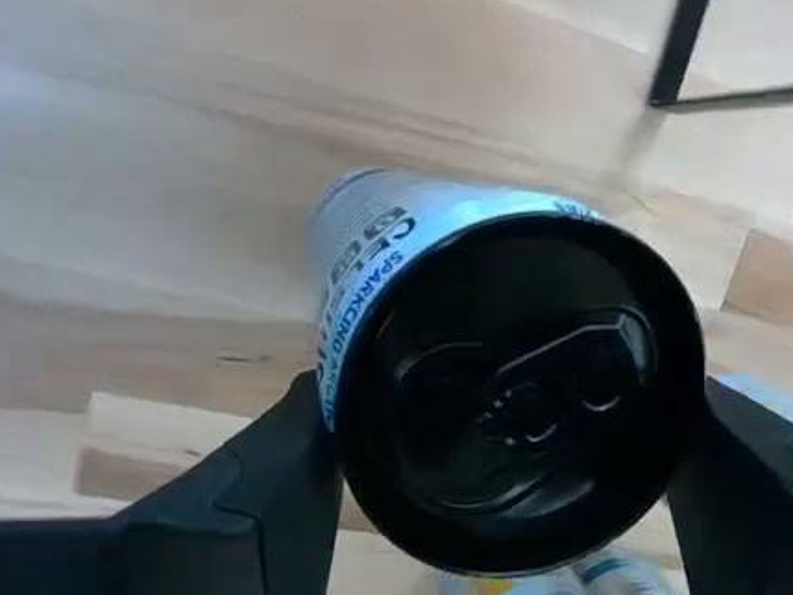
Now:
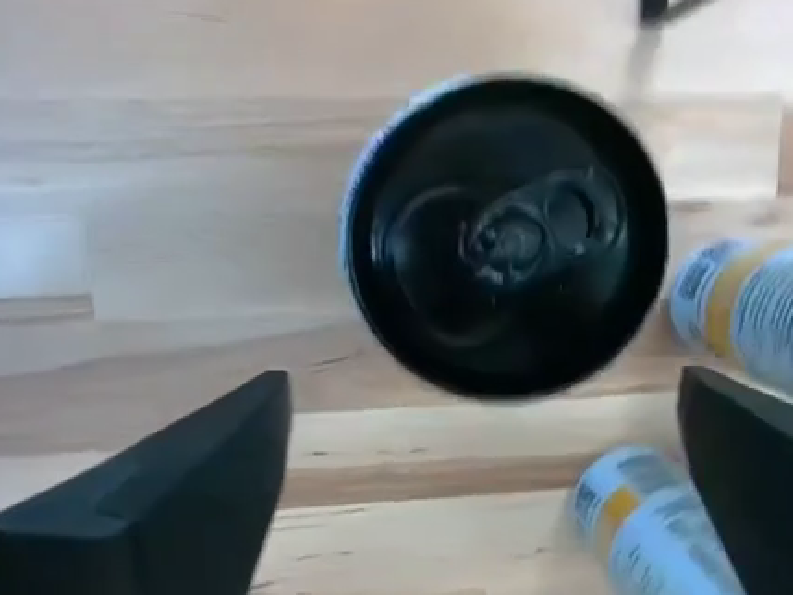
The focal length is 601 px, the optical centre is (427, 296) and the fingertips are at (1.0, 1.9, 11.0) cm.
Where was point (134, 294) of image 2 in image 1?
[20, 229]
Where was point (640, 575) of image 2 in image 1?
out of view
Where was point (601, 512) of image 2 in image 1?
[471, 583]
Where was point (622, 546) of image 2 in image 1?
out of view
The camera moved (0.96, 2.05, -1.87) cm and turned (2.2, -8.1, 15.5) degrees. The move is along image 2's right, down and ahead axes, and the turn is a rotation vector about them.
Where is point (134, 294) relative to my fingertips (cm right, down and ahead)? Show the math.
Same point in image 1: (20, 229)
Lens distortion: small
Corrected for the turn = (20, 229) rotated by (-2.2, 8.1, -15.5) degrees = (133, 348)
Disparity in y = 348 − 294 = 54 px
Pixels from centre = 348 − 296 = 52 px
Depth = (focal length × move down − pixels from centre × move ahead) ÷ disparity = (601 × 2.05 − 52 × (-1.87)) ÷ 54 = (1232.05 − (-97.24)) ÷ 54 = 1329.29 ÷ 54 = 24.6 cm
Right of the camera = (x − centre x) × depth ÷ focal length = (134 − 427) × 24.6 ÷ 601 = -12.0 cm
Down from the camera = (y − centre y) × depth ÷ focal length = (294 − 296) × 24.6 ÷ 601 = -0.1 cm
Offset = (right, down, depth) − fingertips = (-12.0, -0.1, 24.6) − (1.0, 1.9, 11.0) = (-13.0, -2.0, 13.6) cm
Between the fingers? no
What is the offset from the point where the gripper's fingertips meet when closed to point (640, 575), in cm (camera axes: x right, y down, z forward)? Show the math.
Same point in image 1: out of view, so can't triangulate
Depth ≈ 21.3 cm
Right of the camera = (x − centre x) × depth ÷ focal length = (640 − 427) × 21.3 ÷ 601 = 7.5 cm
Down from the camera = (y − centre y) × depth ÷ focal length = (575 − 296) × 21.3 ÷ 601 = 9.9 cm
Offset = (right, down, depth) − fingertips = (7.5, 9.9, 21.3) − (1.0, 1.9, 11.0) = (6.5, 8.0, 10.3) cm
Between the fingers? no
